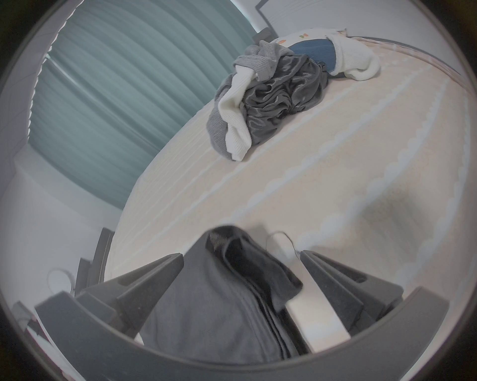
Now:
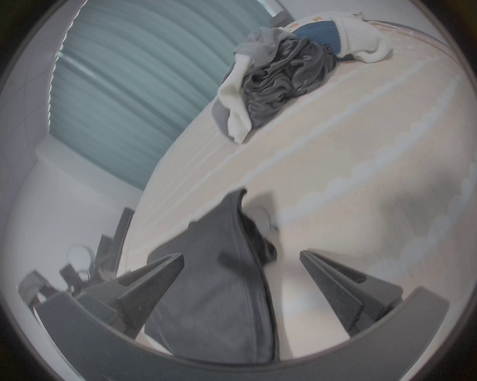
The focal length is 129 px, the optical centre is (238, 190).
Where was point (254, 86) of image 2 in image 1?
[256, 101]
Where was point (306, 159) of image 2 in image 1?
[320, 179]
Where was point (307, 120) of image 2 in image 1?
[311, 138]
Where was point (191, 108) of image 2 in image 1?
[172, 123]
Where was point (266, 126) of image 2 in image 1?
[266, 144]
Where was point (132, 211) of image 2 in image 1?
[111, 232]
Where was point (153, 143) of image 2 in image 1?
[132, 158]
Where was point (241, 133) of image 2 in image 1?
[241, 150]
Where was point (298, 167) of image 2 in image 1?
[313, 187]
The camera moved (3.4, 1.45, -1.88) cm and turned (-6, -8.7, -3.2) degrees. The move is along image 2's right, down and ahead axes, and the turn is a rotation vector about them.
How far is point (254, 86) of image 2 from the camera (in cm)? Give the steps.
In image 1: (256, 101)
Lens distortion: too large to triangulate
Depth by eye: about 16.7 cm
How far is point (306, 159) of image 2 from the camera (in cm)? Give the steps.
In image 1: (320, 179)
Lens distortion: too large to triangulate
Depth by eye: about 12.8 cm
